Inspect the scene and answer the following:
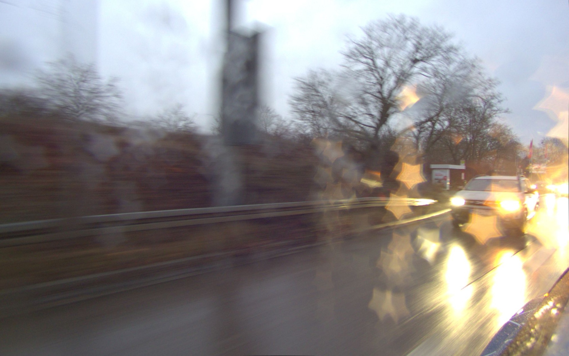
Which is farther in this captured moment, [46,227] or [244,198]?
[244,198]

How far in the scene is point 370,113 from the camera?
19.3 m

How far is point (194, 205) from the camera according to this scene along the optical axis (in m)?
6.89

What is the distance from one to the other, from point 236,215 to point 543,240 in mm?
7512

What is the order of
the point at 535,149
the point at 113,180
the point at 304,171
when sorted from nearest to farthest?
the point at 113,180 < the point at 304,171 < the point at 535,149

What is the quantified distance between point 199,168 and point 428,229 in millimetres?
6982

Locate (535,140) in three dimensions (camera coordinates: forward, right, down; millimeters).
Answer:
(68096, 58934, -7515)

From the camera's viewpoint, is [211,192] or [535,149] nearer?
[211,192]

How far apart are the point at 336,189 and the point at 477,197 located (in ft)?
13.1

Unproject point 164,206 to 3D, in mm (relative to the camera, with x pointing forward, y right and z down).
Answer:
(6402, -2538, 656)

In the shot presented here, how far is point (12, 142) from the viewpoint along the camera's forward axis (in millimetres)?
6905

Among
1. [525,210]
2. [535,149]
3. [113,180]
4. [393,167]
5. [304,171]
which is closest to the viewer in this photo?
[113,180]

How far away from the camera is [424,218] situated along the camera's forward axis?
1090 centimetres

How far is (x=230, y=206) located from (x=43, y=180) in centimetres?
396

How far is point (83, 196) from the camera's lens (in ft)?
18.4

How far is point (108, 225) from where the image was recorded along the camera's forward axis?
15.3ft

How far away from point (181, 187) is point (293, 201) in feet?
9.72

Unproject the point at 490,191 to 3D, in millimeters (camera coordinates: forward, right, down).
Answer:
(8385, 5989, 470)

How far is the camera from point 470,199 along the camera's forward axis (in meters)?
8.45

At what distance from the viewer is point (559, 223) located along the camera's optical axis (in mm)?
10017

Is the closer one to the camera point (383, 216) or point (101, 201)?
point (101, 201)

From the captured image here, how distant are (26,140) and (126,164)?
6.79ft

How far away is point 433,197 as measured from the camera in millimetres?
14098
